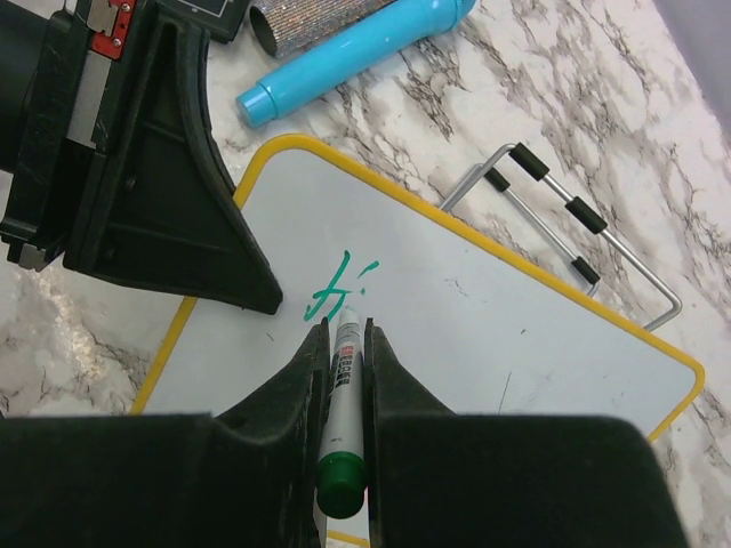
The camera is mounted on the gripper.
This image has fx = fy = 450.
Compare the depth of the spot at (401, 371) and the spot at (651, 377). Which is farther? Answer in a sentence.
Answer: The spot at (651, 377) sits farther back.
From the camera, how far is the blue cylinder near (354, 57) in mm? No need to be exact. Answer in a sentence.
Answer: It's about 355mm away.
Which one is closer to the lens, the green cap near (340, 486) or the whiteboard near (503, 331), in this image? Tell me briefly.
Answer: The green cap, by the look of it.
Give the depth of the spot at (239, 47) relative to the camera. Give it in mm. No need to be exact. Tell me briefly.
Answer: Estimated at 359mm.
